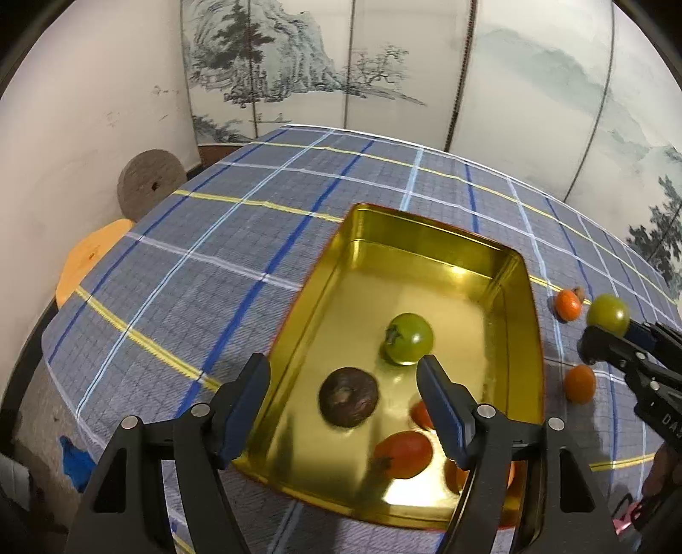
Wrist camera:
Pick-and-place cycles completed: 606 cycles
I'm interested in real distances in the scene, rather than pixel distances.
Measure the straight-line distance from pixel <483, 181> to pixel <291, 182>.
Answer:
35.2 centimeters
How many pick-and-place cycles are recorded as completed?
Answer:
606 cycles
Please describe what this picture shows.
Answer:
The picture shows a shiny gold tray holding several round, fruit-like objects on a table with a checked cloth, with black robotic grippers nearby and a painted landscape screen in the background.
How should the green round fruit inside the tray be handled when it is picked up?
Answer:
Grip it gently around its sides.
